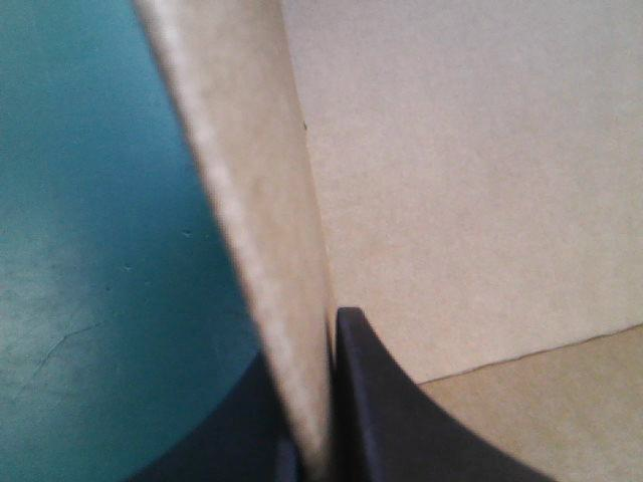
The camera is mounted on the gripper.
[request] the camera and pixel (210, 396) less than 10 centimetres apart? Write 1 for yes and 0 for no.
[reply] 0
[request] How far do you reckon pixel (167, 326) is from pixel (59, 145)? (in centimetres)
[reply] 9 centimetres
[request] Compare the depth of pixel (460, 433) and pixel (167, 326). Which is farther?
[reply] Pixel (167, 326)
[request] is pixel (59, 145) more distant from the lens than pixel (292, 424)
Write 1 for yes and 0 for no.
[reply] 1
[request] which is deeper pixel (391, 403) or pixel (110, 392)
[reply] Pixel (110, 392)
